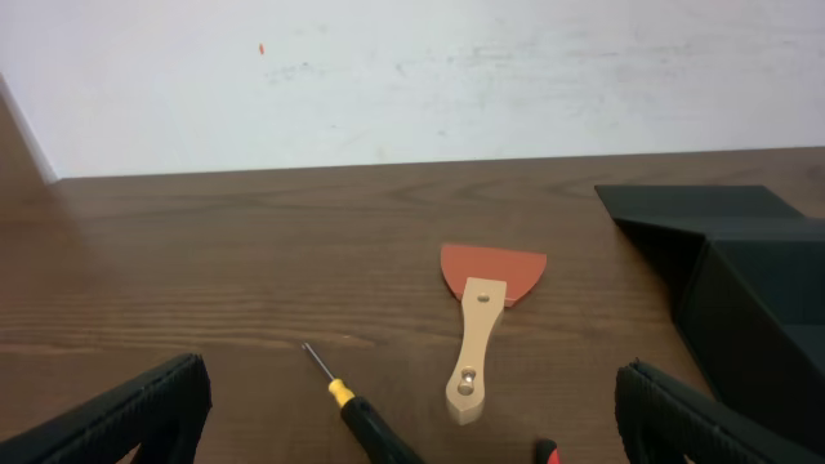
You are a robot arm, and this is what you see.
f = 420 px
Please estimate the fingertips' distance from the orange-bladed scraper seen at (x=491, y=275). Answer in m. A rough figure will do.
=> 0.28 meters.
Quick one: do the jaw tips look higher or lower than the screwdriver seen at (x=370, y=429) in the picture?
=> Higher.
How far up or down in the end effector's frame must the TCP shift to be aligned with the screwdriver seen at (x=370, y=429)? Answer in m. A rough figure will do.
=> Down by 0.14 meters.
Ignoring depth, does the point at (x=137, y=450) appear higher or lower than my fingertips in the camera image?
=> Lower.
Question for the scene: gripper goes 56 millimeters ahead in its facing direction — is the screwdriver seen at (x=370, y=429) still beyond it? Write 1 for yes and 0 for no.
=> 1
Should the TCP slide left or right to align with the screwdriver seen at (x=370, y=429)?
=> Left.
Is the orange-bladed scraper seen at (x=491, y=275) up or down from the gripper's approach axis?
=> Down.
